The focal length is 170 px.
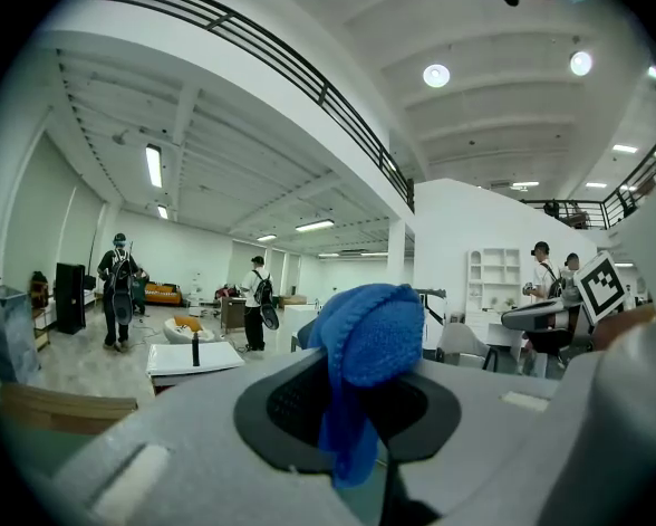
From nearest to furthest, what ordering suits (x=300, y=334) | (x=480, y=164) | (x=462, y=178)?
(x=300, y=334), (x=480, y=164), (x=462, y=178)

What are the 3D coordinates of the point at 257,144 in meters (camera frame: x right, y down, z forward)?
(-0.891, -1.465, 1.782)

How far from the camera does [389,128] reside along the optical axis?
3.409 meters

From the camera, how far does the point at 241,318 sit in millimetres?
3563

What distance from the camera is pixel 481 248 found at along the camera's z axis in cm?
245.8

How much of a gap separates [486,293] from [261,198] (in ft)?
15.516

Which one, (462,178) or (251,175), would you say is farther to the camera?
(462,178)

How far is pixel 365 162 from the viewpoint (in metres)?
2.016

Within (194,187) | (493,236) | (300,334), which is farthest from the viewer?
(194,187)

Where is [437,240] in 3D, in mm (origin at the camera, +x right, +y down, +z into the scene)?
(2327, -490, 3162)

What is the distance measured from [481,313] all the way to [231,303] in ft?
16.291

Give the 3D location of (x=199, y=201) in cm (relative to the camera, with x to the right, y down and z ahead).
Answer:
(-310.2, -147.9, 342.4)

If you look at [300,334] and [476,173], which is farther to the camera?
[476,173]

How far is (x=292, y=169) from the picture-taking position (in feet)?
7.422

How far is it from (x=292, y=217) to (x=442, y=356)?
4.052m

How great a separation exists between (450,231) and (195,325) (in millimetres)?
5305

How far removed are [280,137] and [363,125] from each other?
1.559m

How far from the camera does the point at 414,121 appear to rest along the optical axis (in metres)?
3.798

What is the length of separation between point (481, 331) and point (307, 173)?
12.949ft

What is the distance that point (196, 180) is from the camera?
8.315 feet

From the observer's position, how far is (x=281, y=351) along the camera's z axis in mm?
2910

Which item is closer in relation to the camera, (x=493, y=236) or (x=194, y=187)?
(x=493, y=236)

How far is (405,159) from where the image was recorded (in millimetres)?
4324
